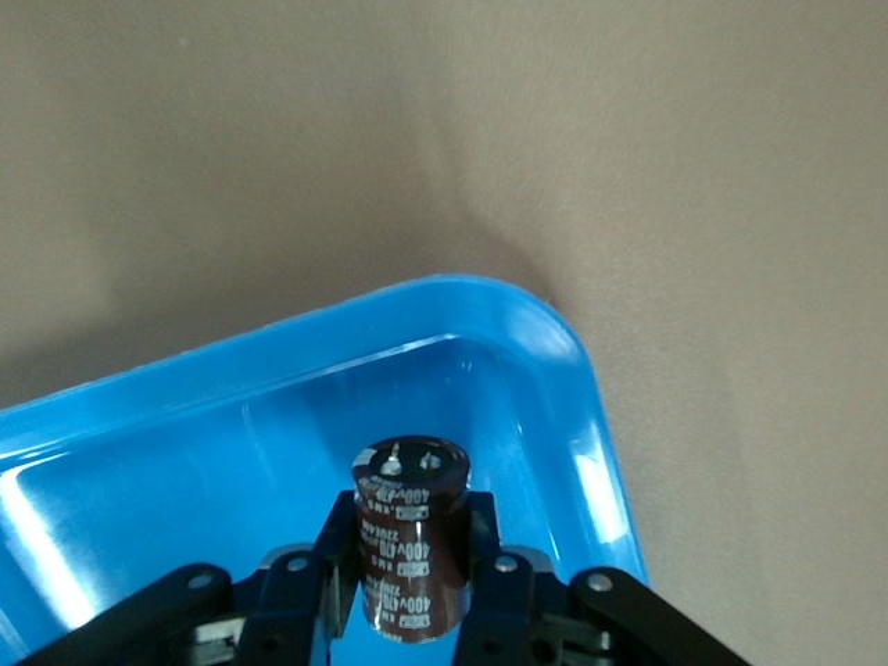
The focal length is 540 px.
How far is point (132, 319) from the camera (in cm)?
16.6
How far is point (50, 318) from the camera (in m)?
0.167
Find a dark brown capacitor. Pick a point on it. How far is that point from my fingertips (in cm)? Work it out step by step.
Where the fingertips would meet: at (414, 542), depth ≈ 16.4 cm
Dark brown capacitor: at (411, 521), depth ≈ 12.8 cm
Forward = object depth − fingertip depth = 12.8 − 16.4 = -3.6 cm
Right of the fingertips ≈ 0.1 cm
Down from the fingertips ≈ -1.9 cm
Total distance = √(forward² + right² + down²) = √((-3.6)² + 0.1² + (-1.9)²) = 4.1 cm
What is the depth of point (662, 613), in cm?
10.0
